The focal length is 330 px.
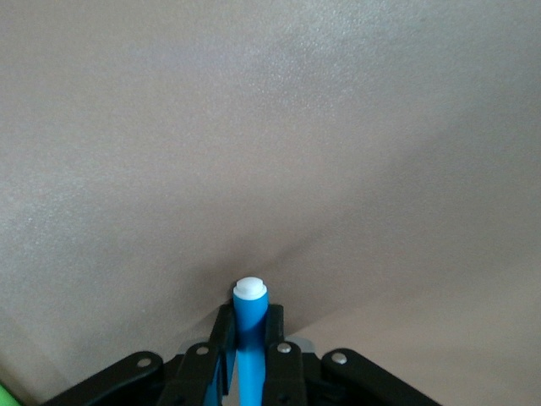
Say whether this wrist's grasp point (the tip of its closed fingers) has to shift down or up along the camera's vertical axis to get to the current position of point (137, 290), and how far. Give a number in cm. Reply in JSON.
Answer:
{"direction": "up", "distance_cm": 2.0}

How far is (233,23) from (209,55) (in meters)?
0.016

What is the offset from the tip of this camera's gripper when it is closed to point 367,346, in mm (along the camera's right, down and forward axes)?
(60, 14, 4)

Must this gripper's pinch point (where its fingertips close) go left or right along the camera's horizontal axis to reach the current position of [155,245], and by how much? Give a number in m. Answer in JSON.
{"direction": "left", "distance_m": 0.042}

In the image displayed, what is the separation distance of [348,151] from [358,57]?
41mm

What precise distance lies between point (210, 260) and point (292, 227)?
0.134 ft

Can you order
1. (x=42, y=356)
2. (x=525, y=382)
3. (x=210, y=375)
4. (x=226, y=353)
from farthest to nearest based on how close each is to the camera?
(x=525, y=382), (x=42, y=356), (x=226, y=353), (x=210, y=375)

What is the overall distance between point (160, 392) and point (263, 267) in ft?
0.217

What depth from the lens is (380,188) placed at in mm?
152

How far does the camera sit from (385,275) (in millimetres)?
161

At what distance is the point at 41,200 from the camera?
0.138 meters

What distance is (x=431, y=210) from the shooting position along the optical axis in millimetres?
157

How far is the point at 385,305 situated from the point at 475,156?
0.277 feet

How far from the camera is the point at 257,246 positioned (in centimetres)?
15.2

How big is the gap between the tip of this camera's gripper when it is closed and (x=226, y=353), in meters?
0.036

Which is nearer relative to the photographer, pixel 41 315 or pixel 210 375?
pixel 210 375

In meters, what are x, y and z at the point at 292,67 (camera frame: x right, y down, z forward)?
(0.008, -0.058, 0.138)

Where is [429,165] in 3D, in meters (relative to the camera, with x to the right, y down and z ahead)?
(0.074, -0.018, 0.153)

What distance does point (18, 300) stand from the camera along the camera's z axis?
0.145 metres

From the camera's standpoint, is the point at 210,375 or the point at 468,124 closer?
the point at 210,375

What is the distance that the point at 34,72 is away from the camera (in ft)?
0.422

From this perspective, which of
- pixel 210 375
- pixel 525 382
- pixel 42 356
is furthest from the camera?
pixel 525 382

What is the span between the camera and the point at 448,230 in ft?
0.525

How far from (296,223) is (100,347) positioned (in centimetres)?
10.9

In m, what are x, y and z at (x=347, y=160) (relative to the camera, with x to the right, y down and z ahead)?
(0.034, -0.020, 0.148)

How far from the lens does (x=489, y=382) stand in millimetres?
180

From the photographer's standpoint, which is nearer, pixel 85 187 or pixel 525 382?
pixel 85 187
